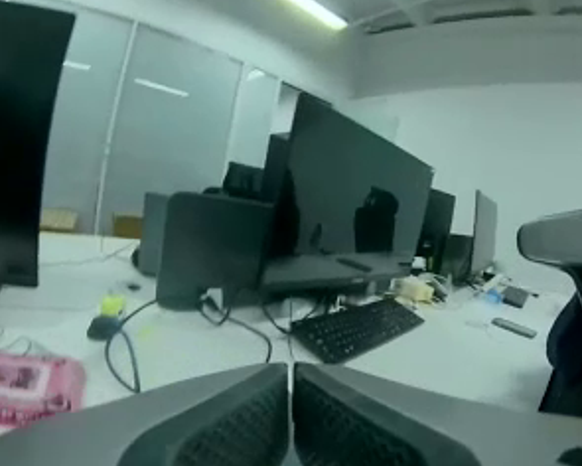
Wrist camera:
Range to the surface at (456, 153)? 3128 mm.
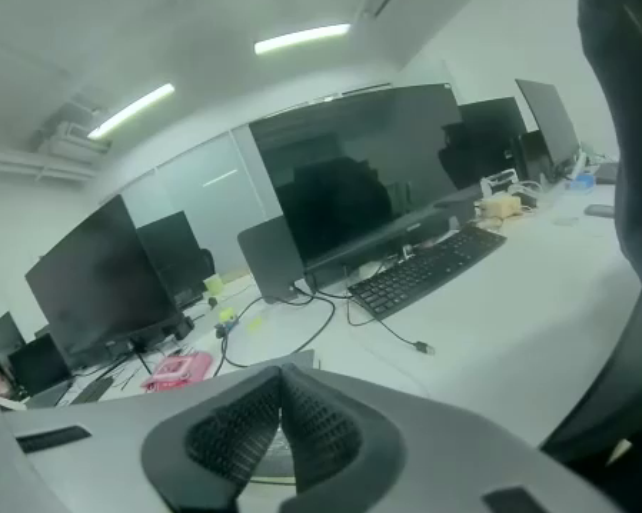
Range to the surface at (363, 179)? 524 mm.
